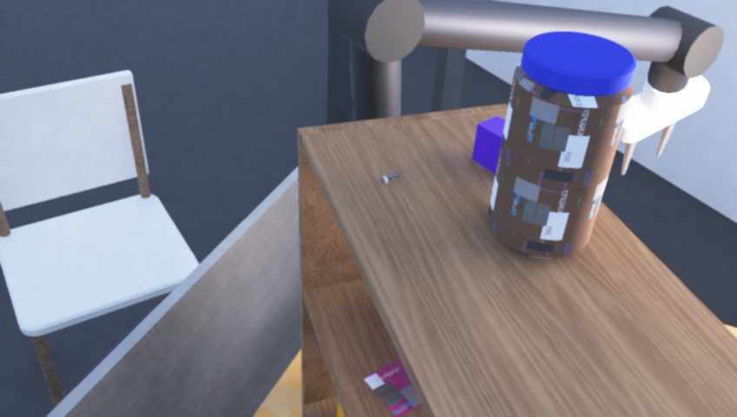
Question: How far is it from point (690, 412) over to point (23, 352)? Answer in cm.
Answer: 215.5 cm.

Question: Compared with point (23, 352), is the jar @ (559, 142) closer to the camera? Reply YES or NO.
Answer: YES.

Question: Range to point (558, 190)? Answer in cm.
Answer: 46.2 cm.

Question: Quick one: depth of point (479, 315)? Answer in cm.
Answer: 45.4 cm.

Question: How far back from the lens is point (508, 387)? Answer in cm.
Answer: 40.8 cm.

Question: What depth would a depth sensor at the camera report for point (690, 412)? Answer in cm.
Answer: 39.9 cm.

